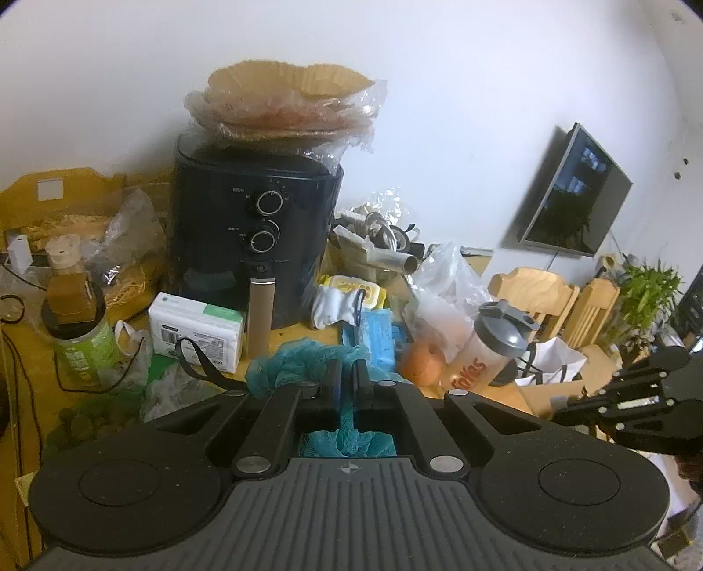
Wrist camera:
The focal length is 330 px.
Compute the depth of the spot at pixel [389, 313] in camera coordinates. Use a full sentence.
Answer:
The image puts the spot at pixel [389, 313] at a depth of 61.1 centimeters.
What is the depth value of the spot at pixel [463, 247]? Use a full sentence.
Answer:
Relative to the camera, the spot at pixel [463, 247] sits at a depth of 119.4 centimeters.
How much larger is the depth of the spot at pixel [572, 61] than that of the spot at pixel [347, 84]? Use a full sentence.
Answer:
The range offset of the spot at pixel [572, 61] beyond the spot at pixel [347, 84] is 42.8 centimeters.
Please tell me whether the spot at pixel [503, 212] or the spot at pixel [382, 481] is farther from the camera. Use a full sentence.
Answer:
Of the spot at pixel [503, 212] and the spot at pixel [382, 481], the one with the larger depth is the spot at pixel [503, 212].
